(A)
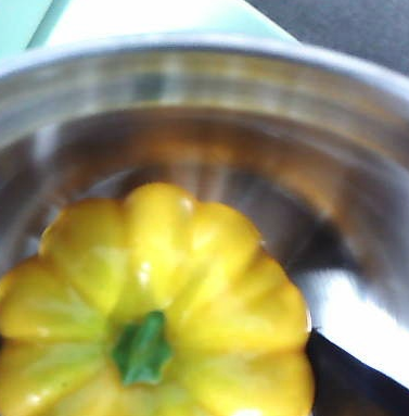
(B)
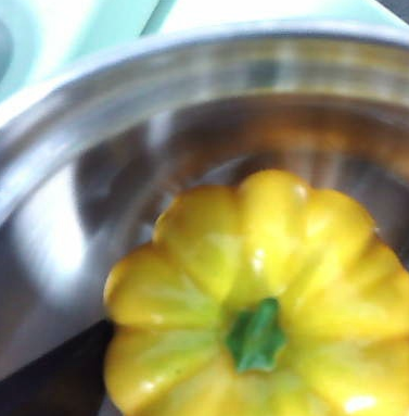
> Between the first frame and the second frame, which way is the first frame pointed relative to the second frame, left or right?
right
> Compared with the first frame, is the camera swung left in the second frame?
yes
